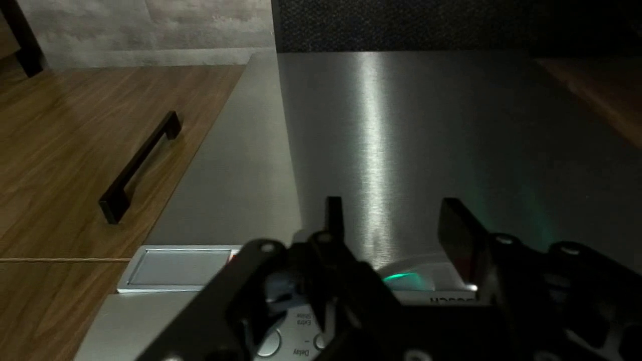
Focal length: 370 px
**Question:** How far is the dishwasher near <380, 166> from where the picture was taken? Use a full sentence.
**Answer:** The dishwasher near <380, 166> lies at roughly 46.4 centimetres from the camera.

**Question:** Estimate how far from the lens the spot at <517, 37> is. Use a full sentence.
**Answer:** The camera depth at the spot at <517, 37> is 85.6 centimetres.

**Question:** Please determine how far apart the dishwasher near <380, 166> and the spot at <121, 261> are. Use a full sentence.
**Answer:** The distance from the dishwasher near <380, 166> to the spot at <121, 261> is 30.9 centimetres.

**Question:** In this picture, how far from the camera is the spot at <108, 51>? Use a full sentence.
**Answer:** The spot at <108, 51> appears at a camera distance of 91.1 centimetres.

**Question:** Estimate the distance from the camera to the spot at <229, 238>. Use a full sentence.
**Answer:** The estimated depth of the spot at <229, 238> from the camera is 36.8 centimetres.

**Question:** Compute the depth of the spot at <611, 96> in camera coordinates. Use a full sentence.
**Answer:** The spot at <611, 96> appears at a camera distance of 64.4 centimetres.

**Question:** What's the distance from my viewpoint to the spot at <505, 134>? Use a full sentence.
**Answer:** The spot at <505, 134> sits 52.0 centimetres from the camera.

